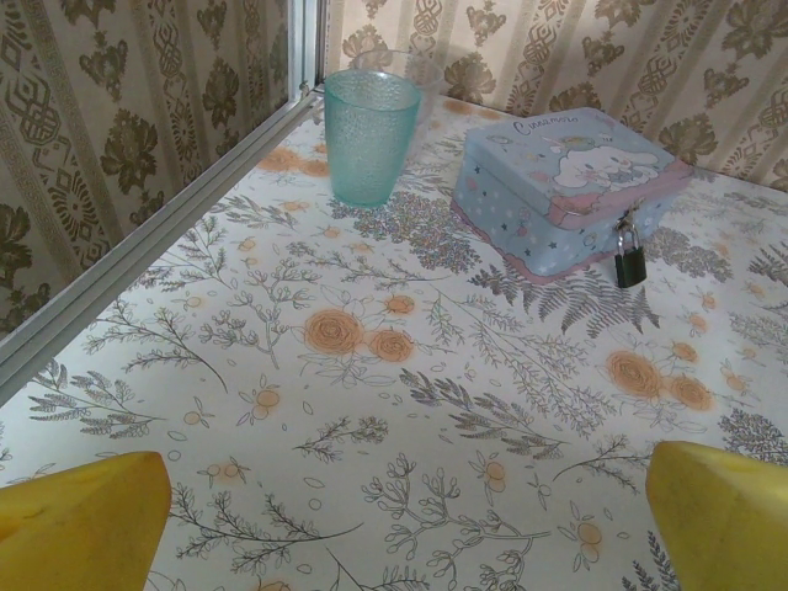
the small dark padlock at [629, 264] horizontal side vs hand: right
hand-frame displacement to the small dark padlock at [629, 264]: right 19 cm, down 8 cm, forward 30 cm
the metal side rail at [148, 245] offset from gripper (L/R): left 20 cm
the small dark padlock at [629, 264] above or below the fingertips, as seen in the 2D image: above
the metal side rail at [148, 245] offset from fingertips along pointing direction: 28 cm
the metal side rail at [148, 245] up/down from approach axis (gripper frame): down 6 cm
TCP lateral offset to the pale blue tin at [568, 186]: right 13 cm
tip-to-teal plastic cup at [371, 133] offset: left 2 cm, up 2 cm, forward 31 cm
